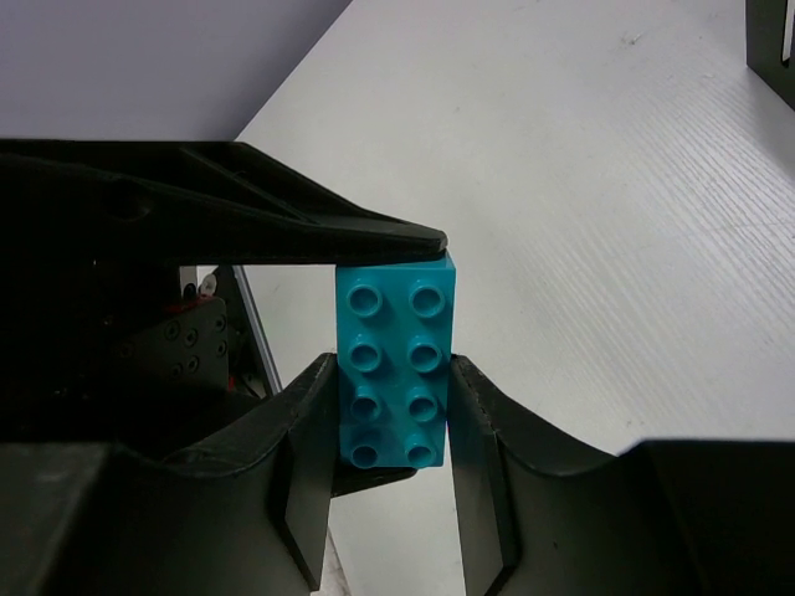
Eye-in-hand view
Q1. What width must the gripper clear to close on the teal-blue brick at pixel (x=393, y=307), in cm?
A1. It measures about 3.0 cm.

